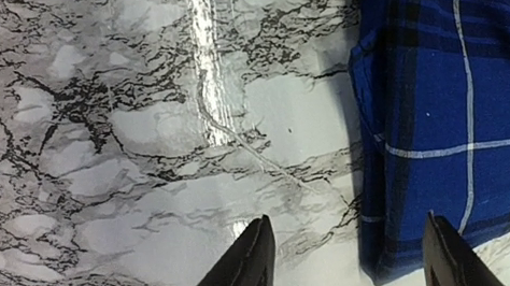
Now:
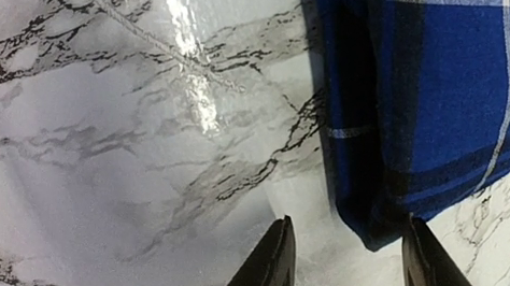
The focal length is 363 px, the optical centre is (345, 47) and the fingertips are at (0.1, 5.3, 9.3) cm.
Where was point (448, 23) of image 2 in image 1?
[425, 166]
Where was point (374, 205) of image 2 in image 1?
[379, 258]
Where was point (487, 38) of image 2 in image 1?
[453, 171]
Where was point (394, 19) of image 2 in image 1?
[394, 164]
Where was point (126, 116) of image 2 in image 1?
[250, 204]
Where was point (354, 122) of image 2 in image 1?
[381, 213]
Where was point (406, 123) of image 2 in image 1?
[397, 215]
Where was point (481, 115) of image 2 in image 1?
[446, 213]
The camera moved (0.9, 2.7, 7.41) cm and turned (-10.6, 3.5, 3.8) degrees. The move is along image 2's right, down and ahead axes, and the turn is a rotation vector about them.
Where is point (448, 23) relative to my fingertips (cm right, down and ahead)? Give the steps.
Same point in image 1: (425, 166)
Lens distortion: too large to triangulate
Depth by eye ≈ 8.3 cm
Right of the camera = (x − centre x) × depth ÷ focal length = (448 − 345) × 8.3 ÷ 363 = 2.4 cm
Down from the camera = (y − centre y) × depth ÷ focal length = (23 − 47) × 8.3 ÷ 363 = -0.5 cm
From the fingertips = (right, down, depth) − fingertips = (2.4, -0.5, 8.3) − (0.1, 5.3, 9.3) = (2.3, -5.8, -1.0) cm
Would the fingertips close on that exact spot? no
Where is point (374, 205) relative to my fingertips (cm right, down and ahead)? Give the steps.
Same point in image 1: (379, 258)
Lens distortion: too large to triangulate
Depth by eye ≈ 10.0 cm
Right of the camera ≈ 0.8 cm
Down from the camera ≈ 4.7 cm
From the fingertips = (right, down, depth) − fingertips = (0.8, 4.7, 10.0) − (0.1, 5.3, 9.3) = (0.7, -0.6, 0.7) cm
Would the fingertips close on that exact spot? maybe
